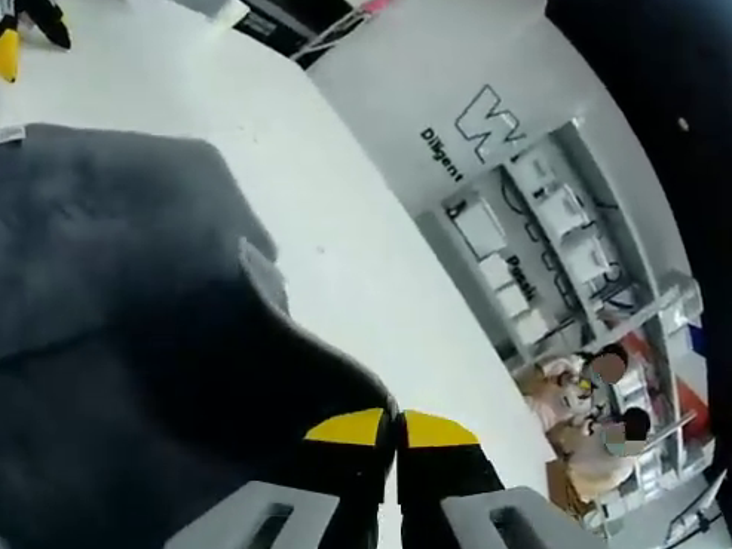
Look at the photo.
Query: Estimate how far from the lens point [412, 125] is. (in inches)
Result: 95.7 inches
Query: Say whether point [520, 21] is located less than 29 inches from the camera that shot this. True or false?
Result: false
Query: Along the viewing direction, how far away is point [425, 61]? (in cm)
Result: 219.0 centimetres
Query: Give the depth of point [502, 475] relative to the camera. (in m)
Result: 0.500 metres
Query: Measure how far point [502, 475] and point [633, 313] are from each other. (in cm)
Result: 280.6 centimetres
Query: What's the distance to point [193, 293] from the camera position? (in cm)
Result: 21.4 centimetres
